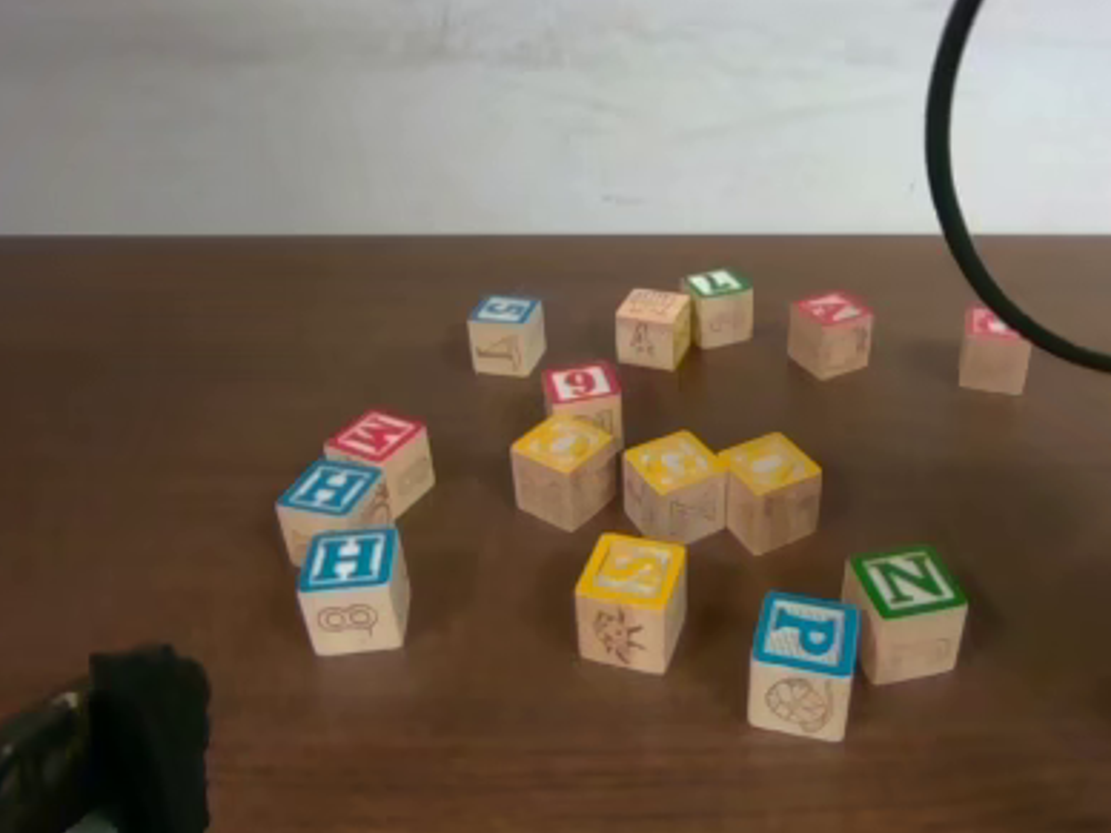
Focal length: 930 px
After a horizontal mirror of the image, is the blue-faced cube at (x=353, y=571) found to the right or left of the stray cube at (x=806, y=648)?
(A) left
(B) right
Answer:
(B) right
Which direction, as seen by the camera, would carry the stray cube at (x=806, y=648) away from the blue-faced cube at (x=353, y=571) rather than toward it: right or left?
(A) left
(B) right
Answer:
(B) right
